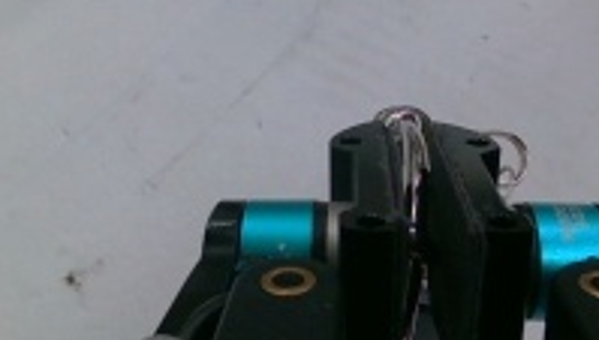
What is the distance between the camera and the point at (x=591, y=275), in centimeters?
~7.1 cm

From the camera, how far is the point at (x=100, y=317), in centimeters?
~20.9 cm

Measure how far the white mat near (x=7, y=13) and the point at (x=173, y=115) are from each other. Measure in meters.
~0.087 m

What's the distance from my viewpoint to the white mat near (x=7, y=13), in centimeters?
~27.3 cm

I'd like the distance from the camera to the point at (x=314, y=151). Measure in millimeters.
~246 mm

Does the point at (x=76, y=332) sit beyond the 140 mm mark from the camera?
yes

